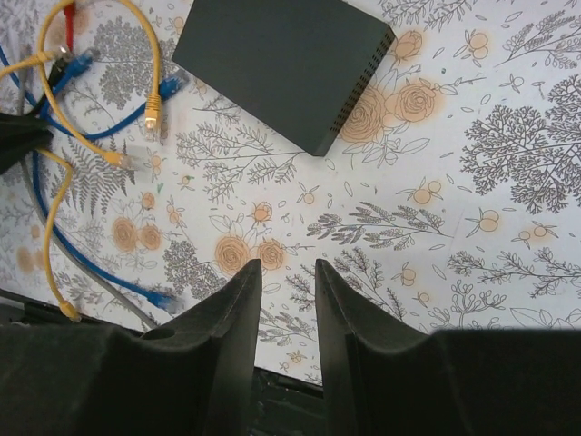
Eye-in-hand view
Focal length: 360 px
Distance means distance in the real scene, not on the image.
**What distance separates point (x=62, y=194) from point (x=261, y=213)?**
0.281 m

**Point (x=212, y=224) is it farther from camera than point (x=127, y=223)? (yes/no)**
no

**For point (x=380, y=38) and point (x=62, y=194), which is farther from the camera?**
point (x=62, y=194)

**distance from camera to point (x=261, y=213)?**
0.319 m

**Estimate how far point (x=249, y=81) lies from point (x=127, y=223) in the physical scene.**
0.221 m

